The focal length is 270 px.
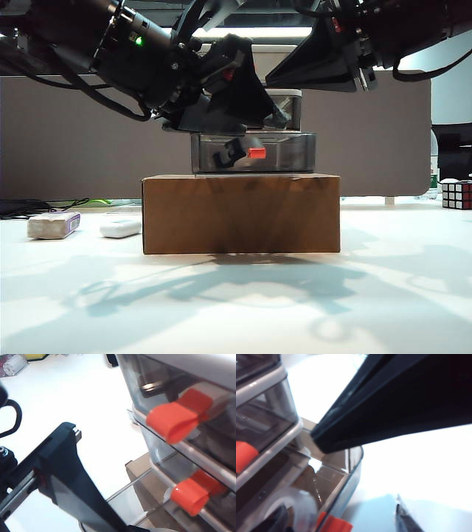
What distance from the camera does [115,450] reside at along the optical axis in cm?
45.6

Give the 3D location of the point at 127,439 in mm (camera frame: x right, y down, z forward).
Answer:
(16, -6, 467)

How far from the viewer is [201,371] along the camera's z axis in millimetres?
87

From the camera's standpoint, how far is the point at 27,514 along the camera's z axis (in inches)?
16.10

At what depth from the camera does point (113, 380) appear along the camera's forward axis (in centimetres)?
65.1

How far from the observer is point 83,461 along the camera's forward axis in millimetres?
463

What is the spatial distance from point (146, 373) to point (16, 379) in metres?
0.817

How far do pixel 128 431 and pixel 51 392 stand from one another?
0.309m

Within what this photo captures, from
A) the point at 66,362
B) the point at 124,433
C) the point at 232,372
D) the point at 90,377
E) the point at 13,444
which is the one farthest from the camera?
the point at 66,362

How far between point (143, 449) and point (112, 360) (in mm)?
366

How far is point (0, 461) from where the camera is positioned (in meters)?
0.176

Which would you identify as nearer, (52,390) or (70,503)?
(70,503)

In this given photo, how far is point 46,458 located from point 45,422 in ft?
1.509

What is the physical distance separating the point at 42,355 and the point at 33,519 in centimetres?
66.9

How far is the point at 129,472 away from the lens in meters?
0.284

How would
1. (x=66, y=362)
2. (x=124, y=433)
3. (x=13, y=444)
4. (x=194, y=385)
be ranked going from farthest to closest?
(x=66, y=362) → (x=13, y=444) → (x=124, y=433) → (x=194, y=385)

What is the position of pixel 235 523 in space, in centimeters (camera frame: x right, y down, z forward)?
(5.9, 4.1, 13.2)

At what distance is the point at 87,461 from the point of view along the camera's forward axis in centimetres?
45.7

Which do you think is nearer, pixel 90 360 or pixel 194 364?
pixel 194 364

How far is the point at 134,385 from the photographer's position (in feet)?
0.465

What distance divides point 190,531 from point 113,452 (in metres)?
0.265

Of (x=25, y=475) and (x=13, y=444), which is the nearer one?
(x=25, y=475)

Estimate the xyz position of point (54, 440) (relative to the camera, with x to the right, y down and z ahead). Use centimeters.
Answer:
(-4.0, -0.2, 17.4)
